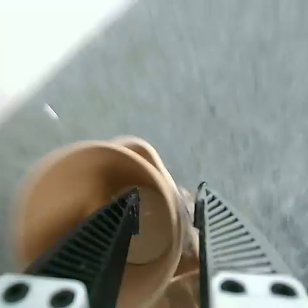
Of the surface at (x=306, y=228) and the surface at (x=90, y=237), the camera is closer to the surface at (x=90, y=237).
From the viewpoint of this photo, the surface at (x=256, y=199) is 11 inches away.
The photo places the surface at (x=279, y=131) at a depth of 11 inches.
